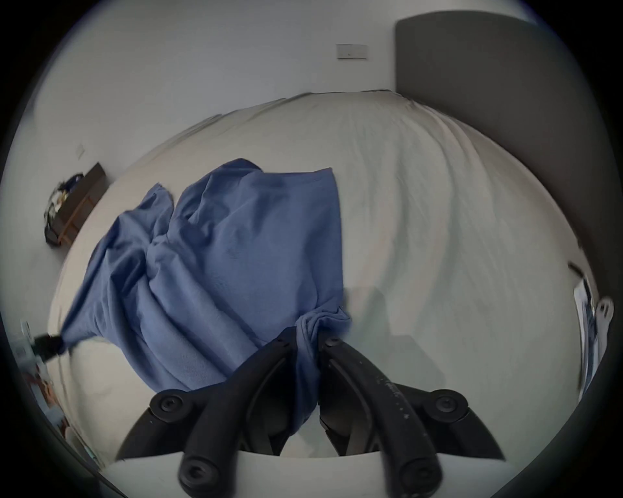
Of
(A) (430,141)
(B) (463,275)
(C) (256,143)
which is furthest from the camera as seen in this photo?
(C) (256,143)

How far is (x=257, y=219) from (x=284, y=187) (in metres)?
0.06

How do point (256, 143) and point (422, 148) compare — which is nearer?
point (422, 148)

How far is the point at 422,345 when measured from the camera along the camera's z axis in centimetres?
10.8

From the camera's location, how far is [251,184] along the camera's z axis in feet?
0.72

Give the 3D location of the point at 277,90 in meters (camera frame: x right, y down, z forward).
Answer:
(-0.189, -0.880, 0.758)

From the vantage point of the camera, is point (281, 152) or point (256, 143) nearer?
point (281, 152)

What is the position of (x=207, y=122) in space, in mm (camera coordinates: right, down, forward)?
(-554, -677, 724)

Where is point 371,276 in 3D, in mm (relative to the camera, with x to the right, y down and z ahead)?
(50, 22, 148)

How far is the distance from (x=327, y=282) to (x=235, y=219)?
12.2cm

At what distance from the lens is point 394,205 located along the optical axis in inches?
7.54

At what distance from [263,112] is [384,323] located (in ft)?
2.66

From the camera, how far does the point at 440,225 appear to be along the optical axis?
16.6 centimetres

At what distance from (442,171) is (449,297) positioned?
0.21 metres

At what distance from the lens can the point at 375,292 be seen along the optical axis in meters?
0.14

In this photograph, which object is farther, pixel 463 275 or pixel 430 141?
pixel 430 141

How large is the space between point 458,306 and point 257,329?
16.8cm

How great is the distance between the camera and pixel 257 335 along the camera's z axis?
132 millimetres

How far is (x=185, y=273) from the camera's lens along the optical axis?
0.522ft

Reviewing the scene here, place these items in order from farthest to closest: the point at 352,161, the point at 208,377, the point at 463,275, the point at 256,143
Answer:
1. the point at 256,143
2. the point at 352,161
3. the point at 463,275
4. the point at 208,377

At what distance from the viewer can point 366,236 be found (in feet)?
0.57

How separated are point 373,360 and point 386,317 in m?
0.03

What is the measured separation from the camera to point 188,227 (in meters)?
0.20
